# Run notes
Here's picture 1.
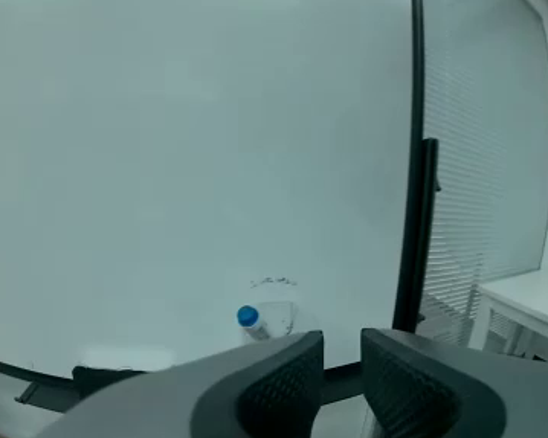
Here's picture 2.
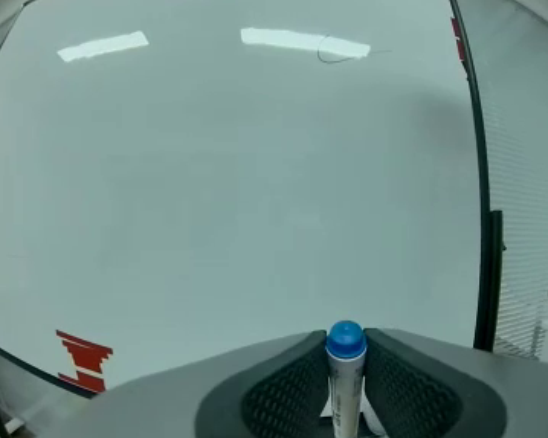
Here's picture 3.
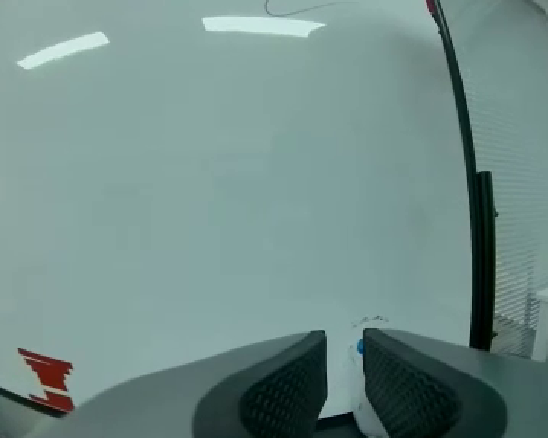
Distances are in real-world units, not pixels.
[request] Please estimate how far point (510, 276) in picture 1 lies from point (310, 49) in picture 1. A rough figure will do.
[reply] 118cm
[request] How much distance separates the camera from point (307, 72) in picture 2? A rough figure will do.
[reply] 30cm
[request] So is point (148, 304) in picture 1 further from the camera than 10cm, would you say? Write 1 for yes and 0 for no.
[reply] 1
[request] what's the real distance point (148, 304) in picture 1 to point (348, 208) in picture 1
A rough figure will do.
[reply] 24cm
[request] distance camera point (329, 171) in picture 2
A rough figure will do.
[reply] 29cm
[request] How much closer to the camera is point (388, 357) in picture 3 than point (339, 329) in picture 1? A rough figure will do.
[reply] 20cm
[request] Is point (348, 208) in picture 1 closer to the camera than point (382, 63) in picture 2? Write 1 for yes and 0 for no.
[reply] 1
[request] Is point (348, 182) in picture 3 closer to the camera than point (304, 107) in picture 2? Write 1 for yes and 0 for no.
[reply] 1
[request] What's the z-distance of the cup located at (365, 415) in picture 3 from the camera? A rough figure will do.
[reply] 21cm
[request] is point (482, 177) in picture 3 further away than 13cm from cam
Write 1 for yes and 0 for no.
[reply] 1
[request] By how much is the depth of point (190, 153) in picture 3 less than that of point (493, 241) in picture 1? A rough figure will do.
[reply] 37cm
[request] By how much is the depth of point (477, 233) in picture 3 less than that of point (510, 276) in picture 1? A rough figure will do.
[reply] 42cm
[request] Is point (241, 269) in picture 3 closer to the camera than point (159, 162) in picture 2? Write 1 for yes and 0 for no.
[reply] 1
